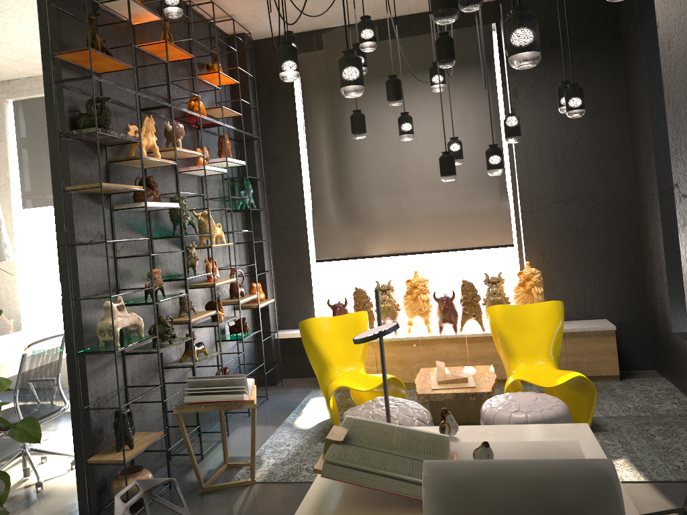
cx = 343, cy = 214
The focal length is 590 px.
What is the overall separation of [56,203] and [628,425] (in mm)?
4303

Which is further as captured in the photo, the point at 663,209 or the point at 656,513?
the point at 663,209

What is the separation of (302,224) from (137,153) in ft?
8.38

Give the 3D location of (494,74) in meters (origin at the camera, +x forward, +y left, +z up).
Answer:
(6.38, -1.62, 1.51)

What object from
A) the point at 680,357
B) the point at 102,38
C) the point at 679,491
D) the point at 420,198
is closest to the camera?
the point at 679,491

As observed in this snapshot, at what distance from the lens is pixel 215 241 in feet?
18.9

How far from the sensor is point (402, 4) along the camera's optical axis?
621cm

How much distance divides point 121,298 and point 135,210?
2.62 feet

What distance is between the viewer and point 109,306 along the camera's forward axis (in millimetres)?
3750

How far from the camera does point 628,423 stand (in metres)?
4.46

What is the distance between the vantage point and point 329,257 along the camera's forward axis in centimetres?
672

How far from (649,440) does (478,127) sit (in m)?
3.44

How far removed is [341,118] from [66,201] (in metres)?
3.53

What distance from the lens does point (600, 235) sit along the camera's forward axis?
19.4 ft

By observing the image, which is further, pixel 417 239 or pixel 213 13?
pixel 417 239

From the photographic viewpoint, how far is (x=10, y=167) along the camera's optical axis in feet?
11.0

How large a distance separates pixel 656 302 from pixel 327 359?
3112mm

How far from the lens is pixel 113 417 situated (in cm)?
394

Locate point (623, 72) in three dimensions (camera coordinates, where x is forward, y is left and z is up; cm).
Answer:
(587, -277, 140)

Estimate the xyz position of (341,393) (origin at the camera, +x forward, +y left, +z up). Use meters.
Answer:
(5.96, 0.02, -1.80)

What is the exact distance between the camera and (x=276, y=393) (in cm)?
625

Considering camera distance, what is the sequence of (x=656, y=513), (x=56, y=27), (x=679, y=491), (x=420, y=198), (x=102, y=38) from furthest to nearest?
(x=420, y=198) → (x=102, y=38) → (x=56, y=27) → (x=679, y=491) → (x=656, y=513)

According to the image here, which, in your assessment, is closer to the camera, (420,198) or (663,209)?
(663,209)
